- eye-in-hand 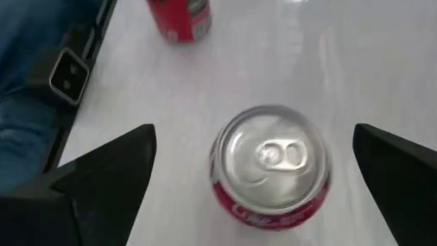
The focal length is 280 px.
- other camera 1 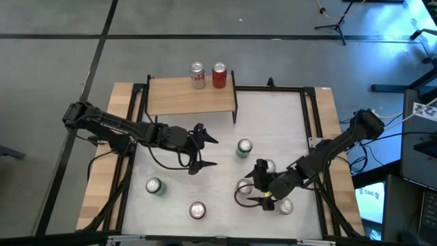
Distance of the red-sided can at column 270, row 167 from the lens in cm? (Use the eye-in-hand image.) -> about 13.5 centimeters
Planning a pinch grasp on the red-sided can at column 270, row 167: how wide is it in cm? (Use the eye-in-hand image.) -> about 6.1 centimeters
